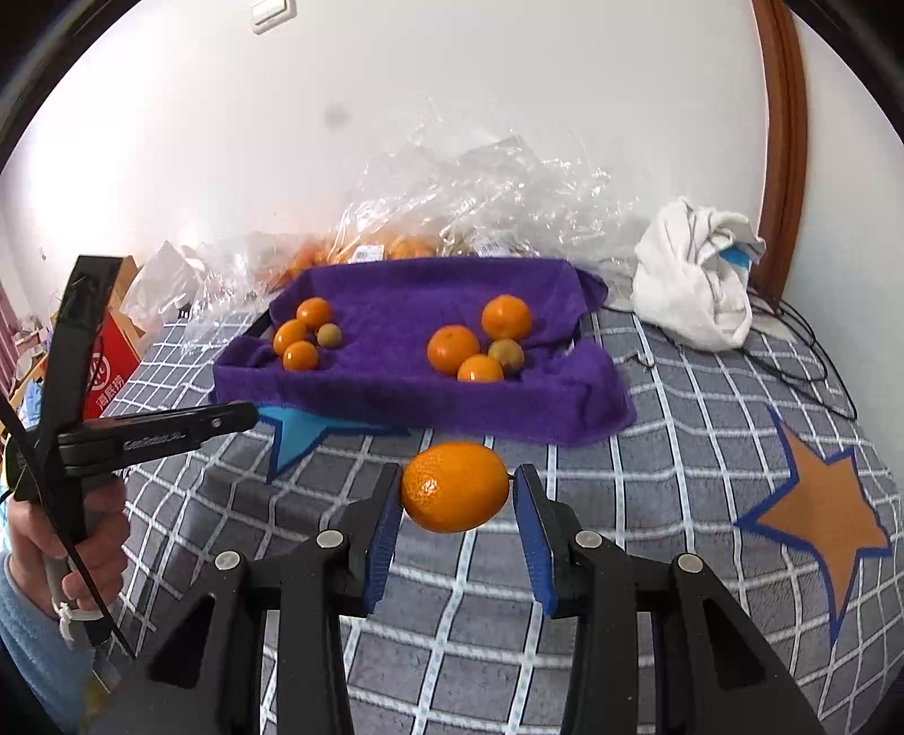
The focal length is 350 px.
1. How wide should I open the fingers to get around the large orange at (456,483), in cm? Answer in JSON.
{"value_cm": 3.5}
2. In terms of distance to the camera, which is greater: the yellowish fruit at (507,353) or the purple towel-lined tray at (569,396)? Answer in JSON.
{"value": "yellowish fruit"}
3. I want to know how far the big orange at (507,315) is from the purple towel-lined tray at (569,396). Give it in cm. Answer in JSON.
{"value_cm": 9.9}
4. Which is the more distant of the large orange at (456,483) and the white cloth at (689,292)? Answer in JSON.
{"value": "white cloth"}
